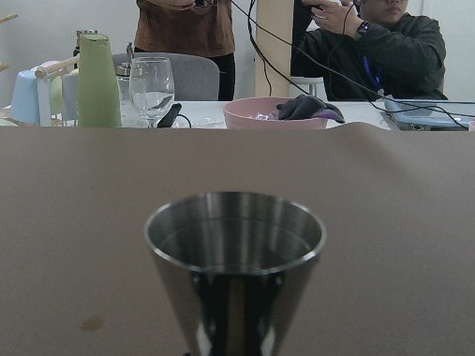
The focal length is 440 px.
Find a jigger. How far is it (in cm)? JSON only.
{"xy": [236, 253], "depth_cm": 14.6}
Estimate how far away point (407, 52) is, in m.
1.288
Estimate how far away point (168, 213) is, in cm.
13.3
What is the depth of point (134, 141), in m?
0.585
